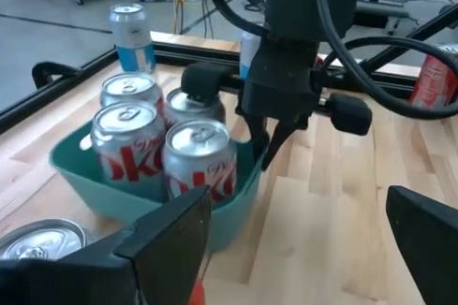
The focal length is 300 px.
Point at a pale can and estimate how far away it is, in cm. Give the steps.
Position in the image: (127, 17)
Edge pixels: (114, 42), (150, 35)
Size in pixels = sqrt((150 - 114)**2 + (42 - 35)**2) = 37 px
True size ~ 6.5 cm
Depth = focal length * true size / size in pixels = 300 * 6.5 / 37 = 52.7 cm
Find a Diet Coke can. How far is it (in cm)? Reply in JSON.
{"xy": [127, 128], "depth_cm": 25.2}
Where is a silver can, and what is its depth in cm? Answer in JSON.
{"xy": [49, 239], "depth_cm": 17.7}
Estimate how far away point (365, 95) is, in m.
0.604
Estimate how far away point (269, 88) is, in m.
0.236
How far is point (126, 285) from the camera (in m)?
0.055
